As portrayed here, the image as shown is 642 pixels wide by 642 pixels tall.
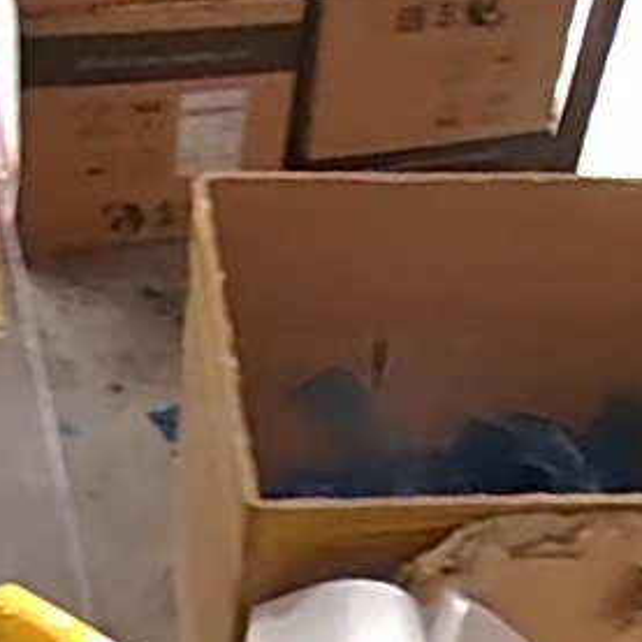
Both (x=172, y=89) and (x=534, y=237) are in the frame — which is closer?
(x=534, y=237)

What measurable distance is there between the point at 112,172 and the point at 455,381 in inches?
27.53

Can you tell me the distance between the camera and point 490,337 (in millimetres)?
1424

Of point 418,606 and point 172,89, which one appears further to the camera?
point 172,89

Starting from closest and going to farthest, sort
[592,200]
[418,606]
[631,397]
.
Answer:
1. [418,606]
2. [592,200]
3. [631,397]

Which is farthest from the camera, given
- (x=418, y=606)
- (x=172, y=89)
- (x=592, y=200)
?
(x=172, y=89)

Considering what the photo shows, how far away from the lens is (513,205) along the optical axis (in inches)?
51.91

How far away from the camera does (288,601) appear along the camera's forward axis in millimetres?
992

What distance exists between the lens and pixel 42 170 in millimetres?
1918

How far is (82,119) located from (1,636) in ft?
4.654

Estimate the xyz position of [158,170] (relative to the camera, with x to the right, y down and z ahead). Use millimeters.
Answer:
(-234, -217, 1913)

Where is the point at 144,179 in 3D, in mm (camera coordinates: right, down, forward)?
(-255, -205, 1919)

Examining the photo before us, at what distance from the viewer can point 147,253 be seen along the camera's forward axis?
1.929 metres

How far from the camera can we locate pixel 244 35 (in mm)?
1887

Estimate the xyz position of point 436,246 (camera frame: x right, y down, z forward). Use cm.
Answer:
(11.3, -7.4, 133.9)

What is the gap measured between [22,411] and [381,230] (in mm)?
657

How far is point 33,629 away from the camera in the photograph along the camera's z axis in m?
0.560

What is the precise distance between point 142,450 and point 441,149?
2.352ft

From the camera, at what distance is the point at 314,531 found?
0.979m

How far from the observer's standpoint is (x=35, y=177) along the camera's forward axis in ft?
6.302

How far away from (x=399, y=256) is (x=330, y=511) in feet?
1.423

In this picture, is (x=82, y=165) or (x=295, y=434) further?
(x=82, y=165)

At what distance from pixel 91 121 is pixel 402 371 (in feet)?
2.361
